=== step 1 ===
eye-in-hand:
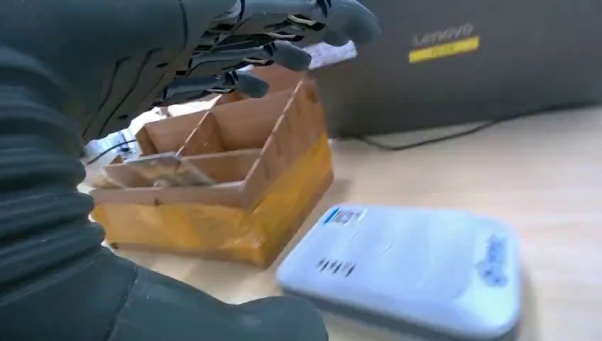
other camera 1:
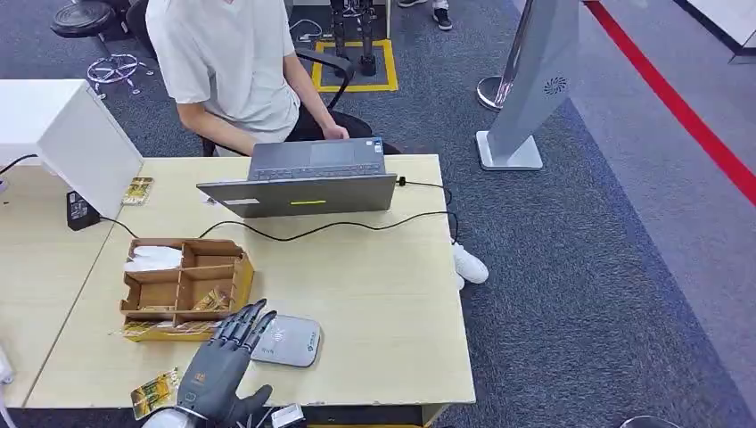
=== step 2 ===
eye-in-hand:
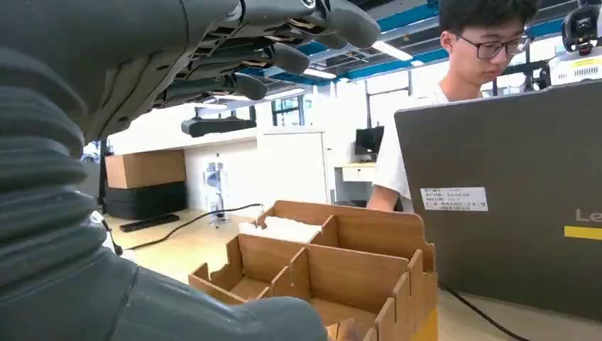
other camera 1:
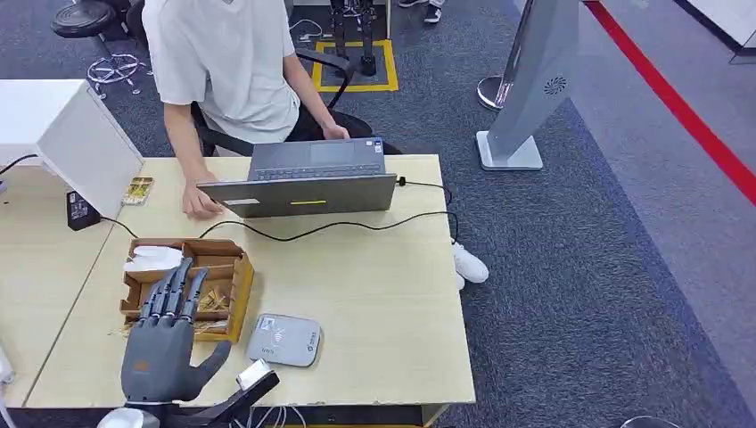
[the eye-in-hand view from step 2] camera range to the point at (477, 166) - 305 millimeters
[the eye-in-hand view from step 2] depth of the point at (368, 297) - 254 millimeters
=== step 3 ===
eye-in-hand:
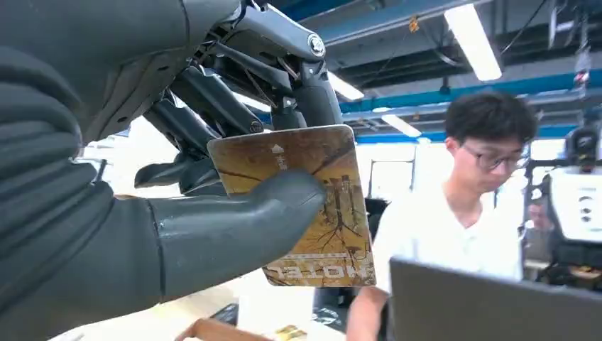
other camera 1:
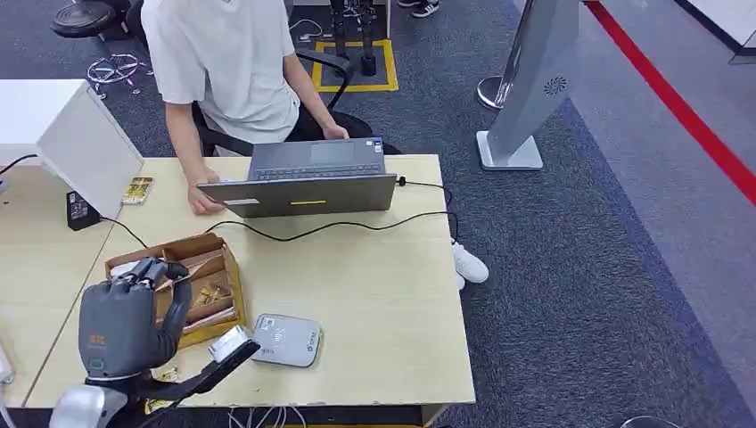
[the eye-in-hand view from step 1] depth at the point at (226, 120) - 314 millimeters
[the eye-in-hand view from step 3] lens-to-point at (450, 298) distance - 275 millimeters
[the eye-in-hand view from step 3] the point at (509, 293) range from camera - 247 millimeters
